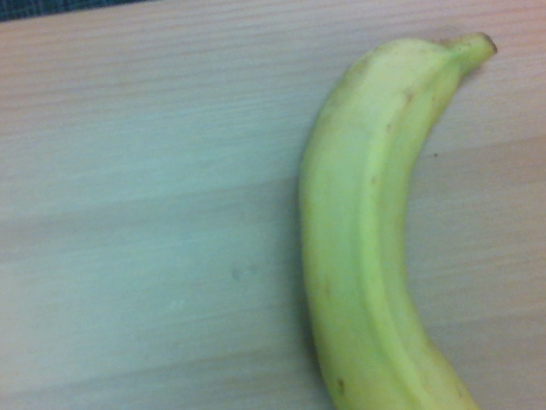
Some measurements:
Could you figure out which of the surface at (204, 71) and the yellow banana near (376, 292) is farther away? Answer in a sentence.
That's the surface at (204, 71).
From the camera's viewpoint, is the surface at (527, 396) closer in than the surface at (407, 398)?
no
Depth of the surface at (458, 361) from the viewer in centimetres? A rough figure will do. Tell me briefly.
Around 25 cm.
Let me check the distance from the surface at (123, 71) to the yellow banana near (376, 292). In centimetres, please. A rough figure will do. Tell me briefly.
Approximately 12 cm.
From the camera, how far is the surface at (123, 71) in centimetres? A rough figure will do. Tell me briefly.
Close to 25 cm.
